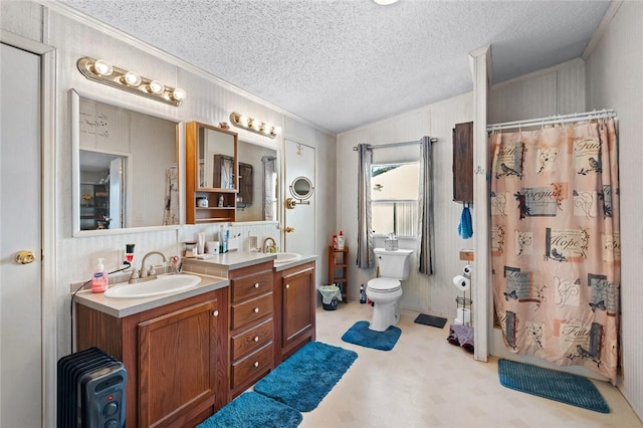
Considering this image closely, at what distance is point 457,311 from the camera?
3139mm

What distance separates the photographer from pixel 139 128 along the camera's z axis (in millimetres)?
1937

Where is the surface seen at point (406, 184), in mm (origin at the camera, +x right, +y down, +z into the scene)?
(1093, -381, 3801)

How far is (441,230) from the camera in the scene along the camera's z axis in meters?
3.55

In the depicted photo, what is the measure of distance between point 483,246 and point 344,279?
2004 mm

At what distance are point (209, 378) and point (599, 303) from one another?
9.07ft

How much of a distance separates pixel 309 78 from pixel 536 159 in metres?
2.01

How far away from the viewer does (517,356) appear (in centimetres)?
250

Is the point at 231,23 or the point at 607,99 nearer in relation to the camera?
the point at 231,23

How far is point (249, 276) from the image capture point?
2.12 meters

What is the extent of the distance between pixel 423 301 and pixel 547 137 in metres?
2.21

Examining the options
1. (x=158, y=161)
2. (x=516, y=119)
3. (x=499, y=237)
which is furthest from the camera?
(x=516, y=119)

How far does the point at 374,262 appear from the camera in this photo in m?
3.97

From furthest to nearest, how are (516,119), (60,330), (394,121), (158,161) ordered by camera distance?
1. (394,121)
2. (516,119)
3. (158,161)
4. (60,330)

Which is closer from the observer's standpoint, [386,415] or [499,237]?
[386,415]

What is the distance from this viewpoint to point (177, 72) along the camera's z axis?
7.08ft

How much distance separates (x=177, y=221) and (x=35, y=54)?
1158mm

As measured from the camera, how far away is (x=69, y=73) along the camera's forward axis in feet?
5.32

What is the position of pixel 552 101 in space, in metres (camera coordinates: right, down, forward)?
(2.38, -1.15, 3.04)

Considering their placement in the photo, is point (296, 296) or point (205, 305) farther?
point (296, 296)

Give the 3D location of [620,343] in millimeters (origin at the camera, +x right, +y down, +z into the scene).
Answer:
(2105, 909, 2080)

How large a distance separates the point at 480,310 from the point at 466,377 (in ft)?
1.84

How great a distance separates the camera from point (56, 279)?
1.56 metres
